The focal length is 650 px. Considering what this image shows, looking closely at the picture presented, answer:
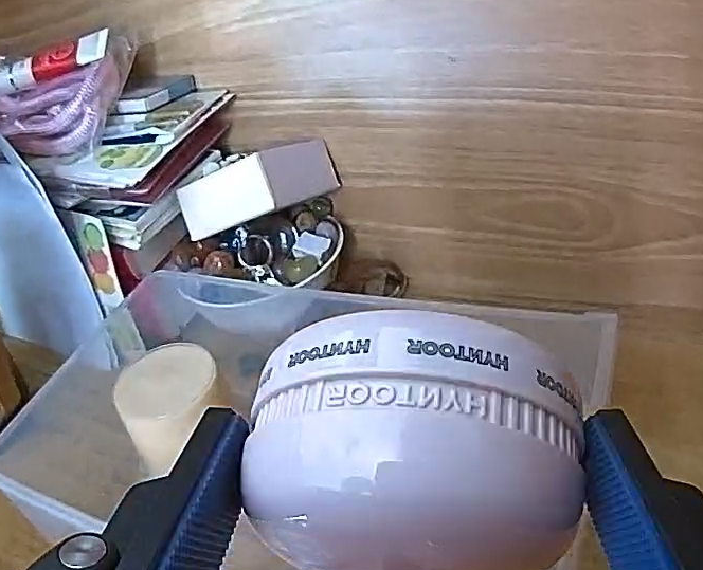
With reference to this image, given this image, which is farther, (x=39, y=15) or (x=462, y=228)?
(x=39, y=15)

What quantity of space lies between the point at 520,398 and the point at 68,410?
0.281 m

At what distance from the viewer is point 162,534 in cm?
8.1

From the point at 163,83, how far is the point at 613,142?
0.935 ft

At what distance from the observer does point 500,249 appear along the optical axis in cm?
40.1

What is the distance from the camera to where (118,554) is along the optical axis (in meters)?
0.077

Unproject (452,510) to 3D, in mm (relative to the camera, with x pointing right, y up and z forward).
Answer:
(14, -32, 89)

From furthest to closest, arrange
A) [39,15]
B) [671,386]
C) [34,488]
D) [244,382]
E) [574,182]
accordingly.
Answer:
1. [39,15]
2. [244,382]
3. [574,182]
4. [671,386]
5. [34,488]

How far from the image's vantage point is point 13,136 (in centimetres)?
38.0

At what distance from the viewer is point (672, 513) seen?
7.7 centimetres

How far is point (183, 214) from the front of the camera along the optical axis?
393 millimetres

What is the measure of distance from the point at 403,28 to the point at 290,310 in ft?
0.550

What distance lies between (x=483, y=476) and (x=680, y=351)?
306 mm

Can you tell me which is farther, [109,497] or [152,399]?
[109,497]

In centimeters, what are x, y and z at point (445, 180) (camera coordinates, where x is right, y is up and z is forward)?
(5.6, 6.4, 39.0)

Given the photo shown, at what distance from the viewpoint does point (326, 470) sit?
0.310 ft

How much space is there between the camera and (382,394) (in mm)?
95

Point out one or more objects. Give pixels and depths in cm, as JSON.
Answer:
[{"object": "cream candle", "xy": [165, 407], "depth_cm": 28.5}, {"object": "round pink fan", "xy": [414, 456], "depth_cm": 9.0}]
